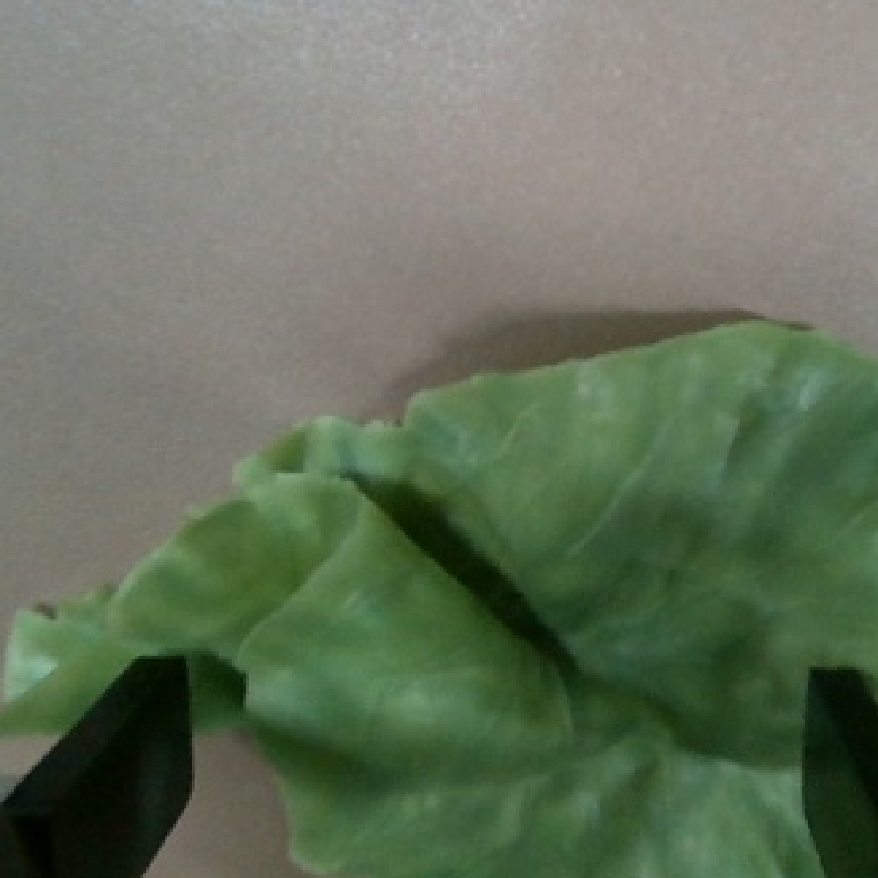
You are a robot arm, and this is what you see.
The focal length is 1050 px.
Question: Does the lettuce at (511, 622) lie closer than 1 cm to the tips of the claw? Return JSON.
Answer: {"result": false}

